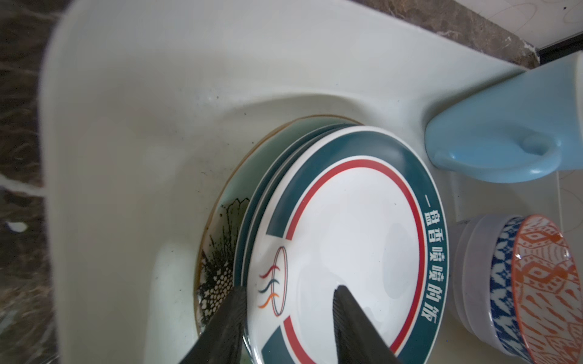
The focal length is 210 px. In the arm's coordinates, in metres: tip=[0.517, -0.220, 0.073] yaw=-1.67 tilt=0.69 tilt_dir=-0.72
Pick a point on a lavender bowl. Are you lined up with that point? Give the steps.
Lavender bowl: pixel (473, 267)
Where the gripper would land if lowered straight down: (273, 285)
Error right in the picture ~ 0.174 m
Error up in the picture ~ -0.012 m (as if seen from straight overhead; perspective puts the point's pixel above the landing spot)
Picture right, in the arm's axes = (cos(yaw), sin(yaw)) = (cos(-1.67), sin(-1.67)) = (-0.099, -0.995)
Picture up, in the arm's axes = (-sin(yaw), cos(yaw)) = (0.995, -0.099)
Move = error right * picture right + error up * picture up = 0.174 * (-0.099, -0.995) + (-0.012) * (0.995, -0.099) = (-0.029, -0.172) m
New position = tip + move = (0.517, -0.220) + (-0.029, -0.172) = (0.488, -0.392) m
Distance to move = sqrt((-0.029)**2 + (-0.172)**2) = 0.174 m
Lined up (within 0.02 m)? 0.174 >= 0.02, so no
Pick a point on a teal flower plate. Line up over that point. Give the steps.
Teal flower plate: pixel (220, 252)
Where the gripper would land if lowered straight down: (273, 285)
Error right in the picture ~ -0.025 m
Error up in the picture ~ 0.016 m
Picture right, in the arm's axes = (cos(yaw), sin(yaw)) = (cos(-1.67), sin(-1.67)) = (-0.099, -0.995)
Picture up, in the arm's axes = (-sin(yaw), cos(yaw)) = (0.995, -0.099)
Move = error right * picture right + error up * picture up = -0.025 * (-0.099, -0.995) + 0.016 * (0.995, -0.099) = (0.018, 0.023) m
New position = tip + move = (0.517, -0.220) + (0.018, 0.023) = (0.535, -0.197) m
Distance to move = sqrt(0.018**2 + 0.023**2) = 0.029 m
Already lined up (within 0.02 m)? 0.029 >= 0.02, so no
